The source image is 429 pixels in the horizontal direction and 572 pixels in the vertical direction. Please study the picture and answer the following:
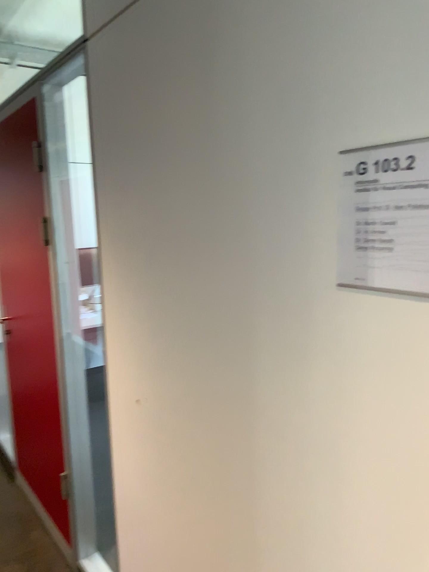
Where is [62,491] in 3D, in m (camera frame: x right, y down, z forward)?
(-0.69, 0.97, 2.17)

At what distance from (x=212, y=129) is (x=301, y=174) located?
280 millimetres

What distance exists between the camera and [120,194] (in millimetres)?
1377

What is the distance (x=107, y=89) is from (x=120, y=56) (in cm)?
11

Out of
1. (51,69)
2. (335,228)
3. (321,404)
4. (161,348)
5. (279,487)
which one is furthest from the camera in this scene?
(51,69)

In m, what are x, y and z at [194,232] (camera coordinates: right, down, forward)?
(-0.04, -0.11, 1.10)

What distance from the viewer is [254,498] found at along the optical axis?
102 centimetres

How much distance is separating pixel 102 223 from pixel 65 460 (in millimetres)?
1204

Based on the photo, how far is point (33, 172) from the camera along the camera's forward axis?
7.09 feet

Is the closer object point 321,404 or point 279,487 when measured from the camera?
point 321,404

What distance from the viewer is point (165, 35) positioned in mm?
1118

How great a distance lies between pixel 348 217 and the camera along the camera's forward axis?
0.74 m

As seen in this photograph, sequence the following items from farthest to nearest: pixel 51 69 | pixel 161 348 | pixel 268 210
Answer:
pixel 51 69, pixel 161 348, pixel 268 210

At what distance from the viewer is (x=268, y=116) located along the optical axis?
87 cm

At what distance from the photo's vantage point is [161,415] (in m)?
1.33

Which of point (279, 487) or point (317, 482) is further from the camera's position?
point (279, 487)

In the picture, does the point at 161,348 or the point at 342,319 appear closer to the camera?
the point at 342,319

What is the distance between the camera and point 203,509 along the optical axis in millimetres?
1197

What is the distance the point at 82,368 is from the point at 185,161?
126 cm

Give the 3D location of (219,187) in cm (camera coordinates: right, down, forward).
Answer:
(1, -20, 100)

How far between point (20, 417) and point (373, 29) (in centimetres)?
271

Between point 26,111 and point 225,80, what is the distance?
1512 millimetres

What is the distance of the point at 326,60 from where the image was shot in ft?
2.46
